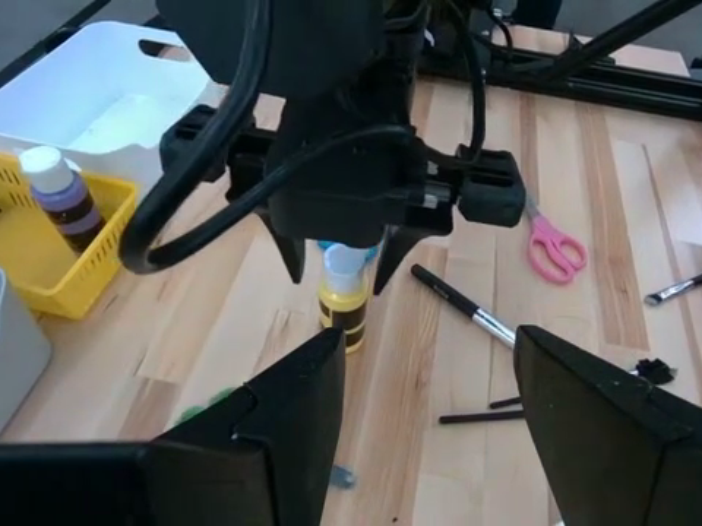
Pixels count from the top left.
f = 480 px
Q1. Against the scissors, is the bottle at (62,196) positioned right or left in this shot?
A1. Left

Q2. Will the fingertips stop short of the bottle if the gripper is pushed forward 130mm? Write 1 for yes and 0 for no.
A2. 1

